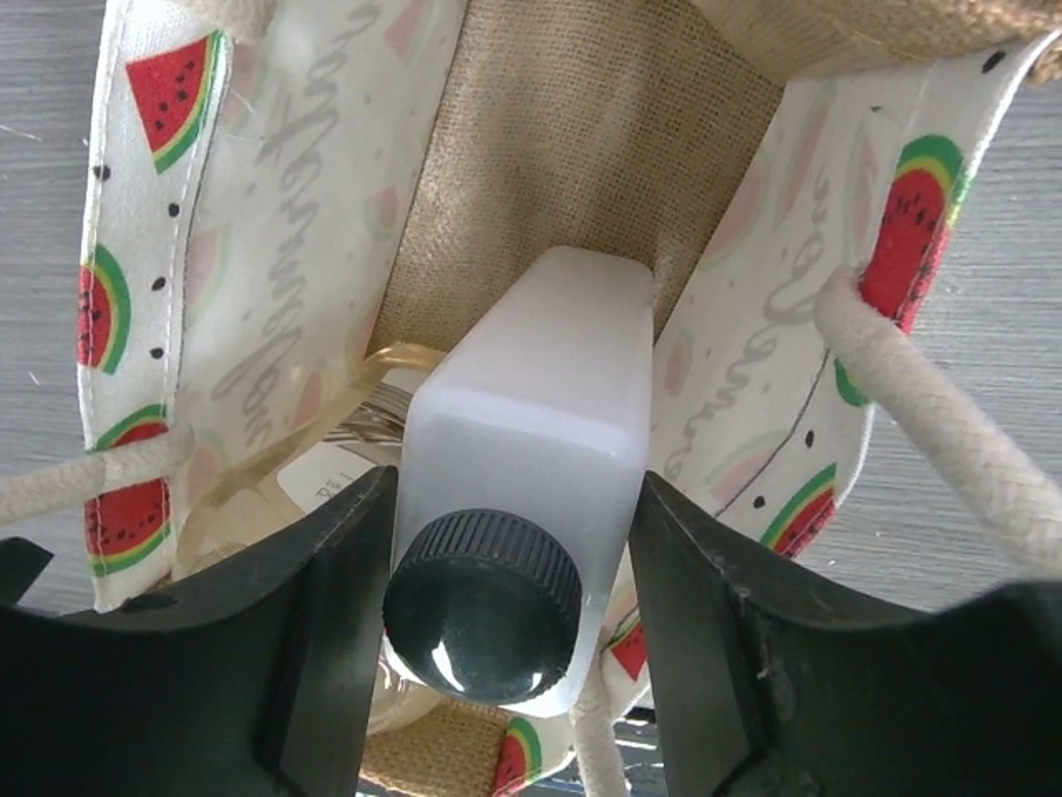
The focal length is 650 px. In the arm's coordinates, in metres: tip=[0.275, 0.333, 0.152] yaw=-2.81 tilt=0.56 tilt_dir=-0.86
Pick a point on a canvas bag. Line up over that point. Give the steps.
Canvas bag: at (594, 125)
Going straight down, the gripper lands at: (512, 483)
Offset right in the image ≈ 0.000 m
Offset up in the image ≈ 0.083 m
Image right, in the arm's axes = (cos(yaw), sin(yaw)) = (cos(-2.81), sin(-2.81)) = (-0.946, -0.326)
Image up, in the arm's axes = (-sin(yaw), cos(yaw)) = (0.326, -0.946)
Move = offset right · image right + offset up · image up = 0.000 · (-0.946, -0.326) + 0.083 · (0.326, -0.946) = (0.027, -0.079) m
Target = tip + move = (0.275, 0.333) + (0.027, -0.079) = (0.302, 0.254) m
Distance to move = √(0.027² + (-0.079)²) = 0.083 m
Lined up to begin with (within 0.02 m)? 0.083 ≥ 0.02, so no
